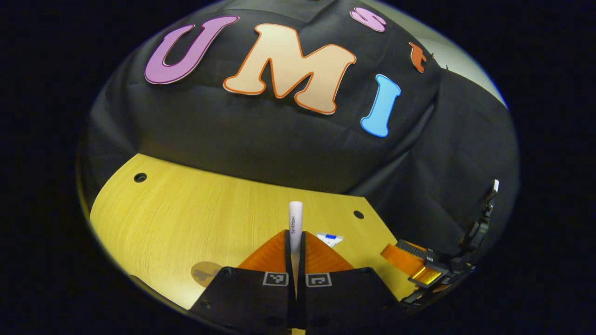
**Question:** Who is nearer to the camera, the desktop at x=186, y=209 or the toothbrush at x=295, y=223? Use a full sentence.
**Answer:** The nearer to the camera, of the desktop at x=186, y=209 and the toothbrush at x=295, y=223, is the toothbrush.

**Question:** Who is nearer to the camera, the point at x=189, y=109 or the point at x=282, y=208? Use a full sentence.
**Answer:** The nearer to the camera, of the point at x=189, y=109 and the point at x=282, y=208, is the point at x=189, y=109.

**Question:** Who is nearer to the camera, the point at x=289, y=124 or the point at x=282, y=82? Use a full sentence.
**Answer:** The nearer to the camera, of the point at x=289, y=124 and the point at x=282, y=82, is the point at x=282, y=82.

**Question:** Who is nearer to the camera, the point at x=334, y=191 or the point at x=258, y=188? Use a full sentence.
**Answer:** The nearer to the camera, of the point at x=334, y=191 and the point at x=258, y=188, is the point at x=258, y=188.

